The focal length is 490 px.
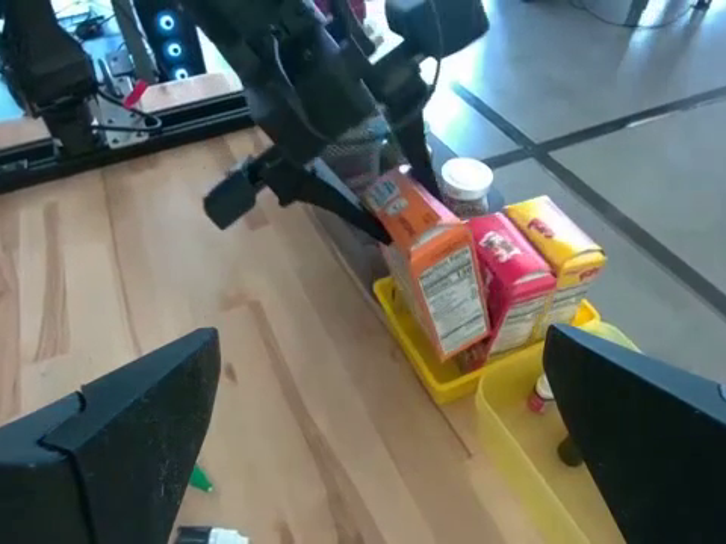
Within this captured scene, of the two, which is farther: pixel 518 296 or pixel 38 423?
pixel 518 296

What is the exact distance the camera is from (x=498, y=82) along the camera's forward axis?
2492mm

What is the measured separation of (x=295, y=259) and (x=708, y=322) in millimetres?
1490

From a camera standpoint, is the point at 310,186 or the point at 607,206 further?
the point at 607,206

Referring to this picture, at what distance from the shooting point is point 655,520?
0.08m

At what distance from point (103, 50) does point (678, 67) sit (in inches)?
117.90

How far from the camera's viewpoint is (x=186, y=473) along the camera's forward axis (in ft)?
0.29

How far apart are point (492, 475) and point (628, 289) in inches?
56.32

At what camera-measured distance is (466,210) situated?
433 millimetres

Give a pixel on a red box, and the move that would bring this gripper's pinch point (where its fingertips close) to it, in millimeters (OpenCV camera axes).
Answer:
(515, 283), offset (93, -10, 219)

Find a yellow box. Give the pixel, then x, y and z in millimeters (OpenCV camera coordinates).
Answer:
[558, 248], at (136, -16, 346)

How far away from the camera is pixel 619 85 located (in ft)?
8.06

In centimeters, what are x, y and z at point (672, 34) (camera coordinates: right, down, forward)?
(177.0, -136.5, 283.4)

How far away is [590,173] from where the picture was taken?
199.1 centimetres

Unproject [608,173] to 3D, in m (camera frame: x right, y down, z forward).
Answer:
(0.983, -0.398, 1.989)

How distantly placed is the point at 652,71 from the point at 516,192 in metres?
1.32

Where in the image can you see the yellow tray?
(440,375)

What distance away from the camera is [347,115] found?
8.77 inches

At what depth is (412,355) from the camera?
41.2 cm
